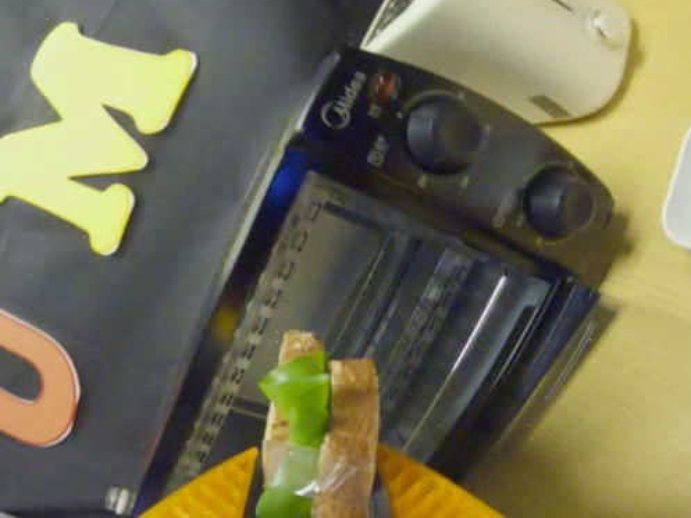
The estimated depth of the spot at <141, 189> from the camera is 57.8 centimeters.
Subtracting the depth of the spot at <203, 486> from that of the spot at <60, 238> gives 46.7 centimeters.
Measured in 3D, the distance from the spot at <141, 189> to the spot at <60, 238> is 15.9 centimeters.
The spot at <39, 221> sits 56.6 centimeters from the camera.
The distance between the lens and the spot at <34, 415> is 57.5 centimeters.
